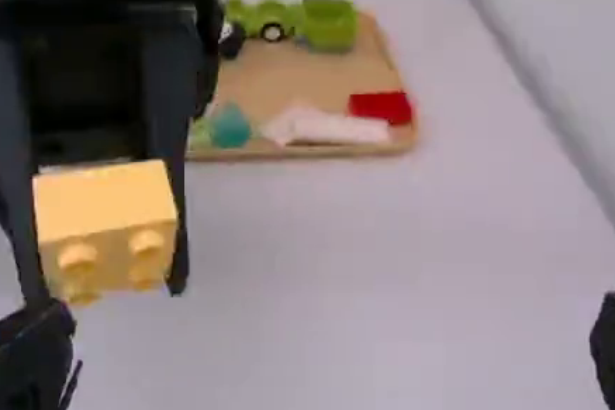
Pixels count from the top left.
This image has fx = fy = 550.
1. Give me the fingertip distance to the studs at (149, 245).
The fingertips are 5.4 cm from the studs at (149, 245).
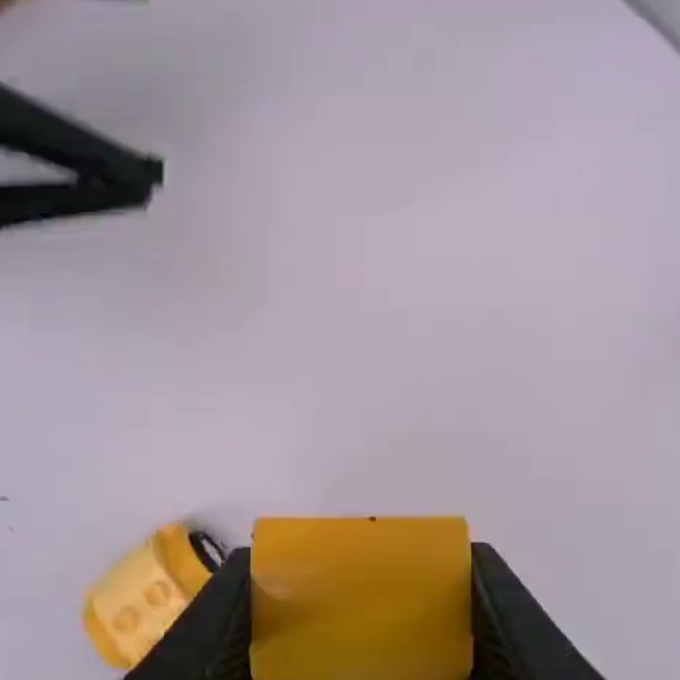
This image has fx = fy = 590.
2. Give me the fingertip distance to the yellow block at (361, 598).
The fingertips are 1.3 cm from the yellow block at (361, 598).
